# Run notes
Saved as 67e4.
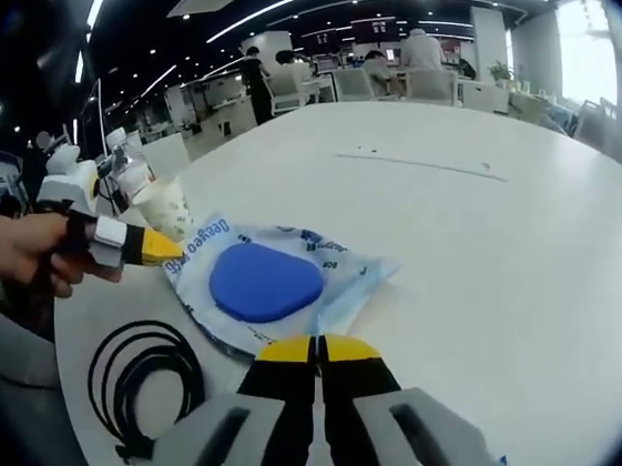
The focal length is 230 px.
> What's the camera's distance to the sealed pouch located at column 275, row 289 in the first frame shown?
7 in
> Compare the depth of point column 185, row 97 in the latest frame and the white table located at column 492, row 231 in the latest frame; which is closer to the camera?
the white table located at column 492, row 231 in the latest frame
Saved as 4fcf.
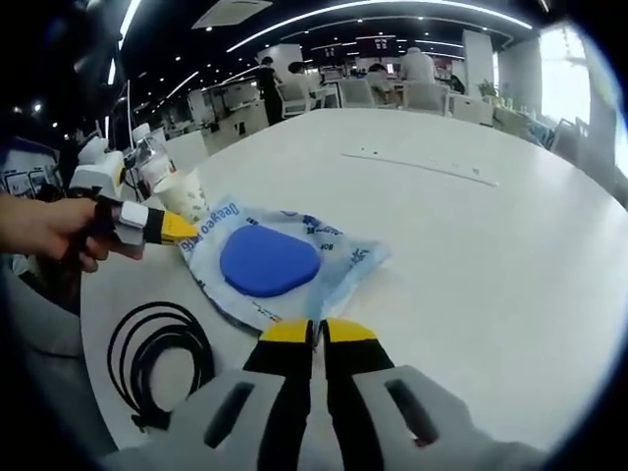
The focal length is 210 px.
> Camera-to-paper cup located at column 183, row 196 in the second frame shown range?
9 in
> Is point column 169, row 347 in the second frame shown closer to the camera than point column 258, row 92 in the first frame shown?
yes
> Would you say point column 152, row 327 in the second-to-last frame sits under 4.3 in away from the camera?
no
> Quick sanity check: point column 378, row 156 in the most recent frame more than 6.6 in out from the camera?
yes
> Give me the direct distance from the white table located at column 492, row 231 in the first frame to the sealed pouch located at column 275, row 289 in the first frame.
9 in
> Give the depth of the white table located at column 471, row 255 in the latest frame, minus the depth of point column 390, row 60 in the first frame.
-82 in
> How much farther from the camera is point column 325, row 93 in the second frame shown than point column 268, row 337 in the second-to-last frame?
104 in
